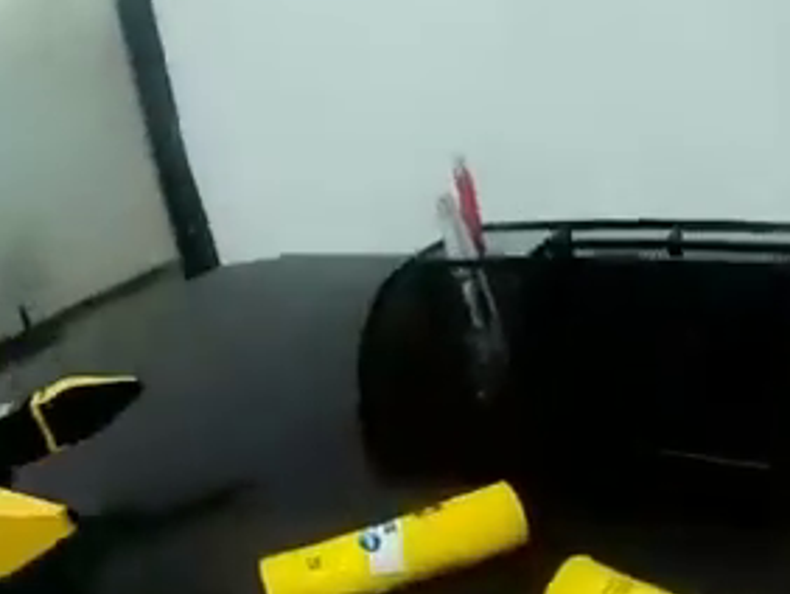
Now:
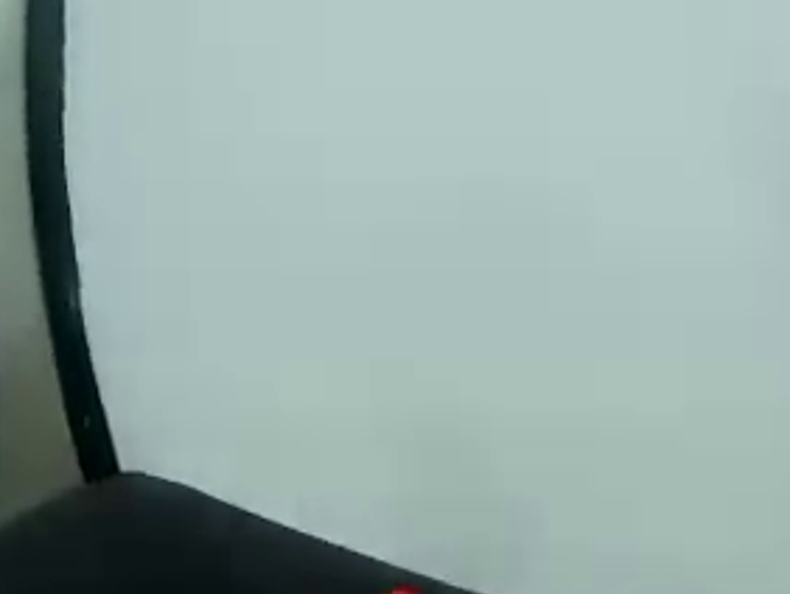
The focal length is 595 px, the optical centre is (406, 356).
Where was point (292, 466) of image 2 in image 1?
[375, 193]
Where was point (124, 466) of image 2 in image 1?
[225, 261]
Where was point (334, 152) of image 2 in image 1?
out of view
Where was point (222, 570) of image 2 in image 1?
[325, 281]
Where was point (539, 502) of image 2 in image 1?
[564, 158]
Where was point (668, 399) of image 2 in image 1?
[636, 56]
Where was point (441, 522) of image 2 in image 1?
[495, 199]
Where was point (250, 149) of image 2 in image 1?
out of view
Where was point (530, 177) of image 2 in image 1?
out of view
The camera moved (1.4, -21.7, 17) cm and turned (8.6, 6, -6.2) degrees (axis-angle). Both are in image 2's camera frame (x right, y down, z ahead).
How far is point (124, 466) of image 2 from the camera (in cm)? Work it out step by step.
Match in image 1: (225, 261)
Lens distortion: too large to triangulate
Depth by eye ≈ 82.0 cm
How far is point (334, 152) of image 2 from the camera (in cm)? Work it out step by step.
Match in image 1: out of view, so can't triangulate
Depth by eye ≈ 46.2 cm
